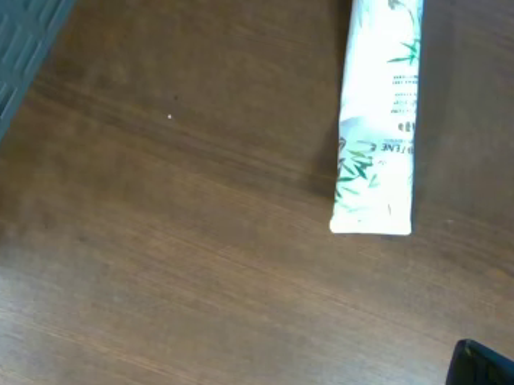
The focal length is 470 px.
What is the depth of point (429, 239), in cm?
37.9
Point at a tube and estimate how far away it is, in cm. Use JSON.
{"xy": [384, 41], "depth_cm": 32.9}
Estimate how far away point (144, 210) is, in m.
0.379
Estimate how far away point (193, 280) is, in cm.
38.2
